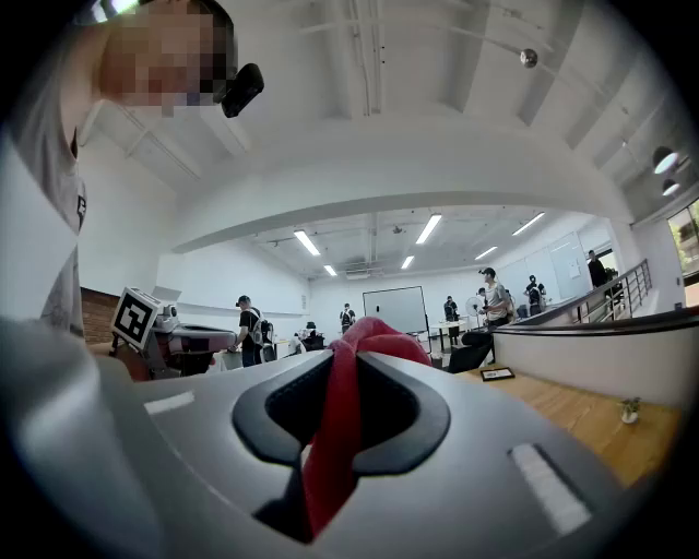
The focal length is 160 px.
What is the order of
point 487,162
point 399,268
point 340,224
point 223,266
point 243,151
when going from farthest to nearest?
point 399,268, point 340,224, point 223,266, point 243,151, point 487,162

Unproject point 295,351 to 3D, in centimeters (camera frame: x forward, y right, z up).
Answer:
(578.7, -204.0, -294.7)

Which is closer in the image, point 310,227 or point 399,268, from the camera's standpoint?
point 310,227

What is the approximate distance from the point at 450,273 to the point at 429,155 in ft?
17.96

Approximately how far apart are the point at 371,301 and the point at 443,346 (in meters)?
3.21

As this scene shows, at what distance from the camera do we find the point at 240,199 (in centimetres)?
154.0

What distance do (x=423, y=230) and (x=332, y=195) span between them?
2.85m

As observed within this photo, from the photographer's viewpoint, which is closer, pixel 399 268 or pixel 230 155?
pixel 230 155

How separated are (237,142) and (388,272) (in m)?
5.66

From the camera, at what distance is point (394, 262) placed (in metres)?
5.95

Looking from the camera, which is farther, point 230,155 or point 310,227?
point 310,227

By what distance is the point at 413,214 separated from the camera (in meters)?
4.21

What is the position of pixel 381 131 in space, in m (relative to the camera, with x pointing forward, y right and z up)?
(1.522, 0.372, 1.622)

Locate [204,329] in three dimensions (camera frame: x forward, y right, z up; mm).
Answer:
(251, -279, -108)

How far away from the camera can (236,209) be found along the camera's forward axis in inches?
59.71

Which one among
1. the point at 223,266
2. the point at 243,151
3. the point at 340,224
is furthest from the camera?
the point at 340,224

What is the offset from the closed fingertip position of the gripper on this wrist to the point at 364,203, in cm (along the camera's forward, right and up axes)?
(129.0, 14.1, 67.6)

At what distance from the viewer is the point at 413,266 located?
6.04 meters

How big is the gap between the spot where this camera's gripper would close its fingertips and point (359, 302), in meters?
6.08

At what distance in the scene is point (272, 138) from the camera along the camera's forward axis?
1724 millimetres

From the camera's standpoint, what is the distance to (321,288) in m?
6.40

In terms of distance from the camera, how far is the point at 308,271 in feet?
20.02

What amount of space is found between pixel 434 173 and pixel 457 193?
29.1cm

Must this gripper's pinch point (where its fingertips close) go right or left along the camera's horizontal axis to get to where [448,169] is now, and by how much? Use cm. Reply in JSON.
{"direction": "right", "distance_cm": 97.2}

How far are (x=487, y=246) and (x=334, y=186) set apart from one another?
21.158 feet

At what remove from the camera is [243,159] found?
1713 millimetres

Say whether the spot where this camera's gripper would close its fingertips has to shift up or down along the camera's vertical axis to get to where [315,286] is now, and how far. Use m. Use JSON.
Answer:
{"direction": "down", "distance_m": 0.459}
